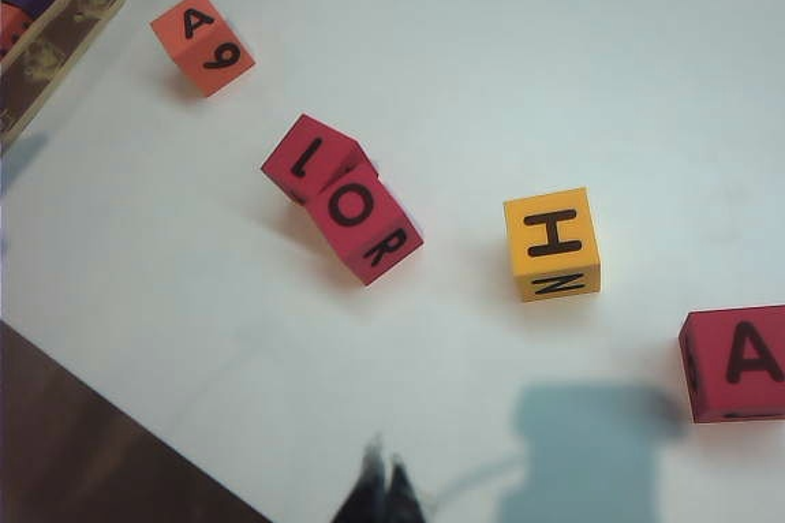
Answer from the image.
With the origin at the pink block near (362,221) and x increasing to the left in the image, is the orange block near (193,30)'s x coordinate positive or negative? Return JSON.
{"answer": "positive"}
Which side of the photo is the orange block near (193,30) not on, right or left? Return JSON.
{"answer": "right"}
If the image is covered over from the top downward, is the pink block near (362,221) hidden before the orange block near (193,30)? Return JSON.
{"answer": "no"}
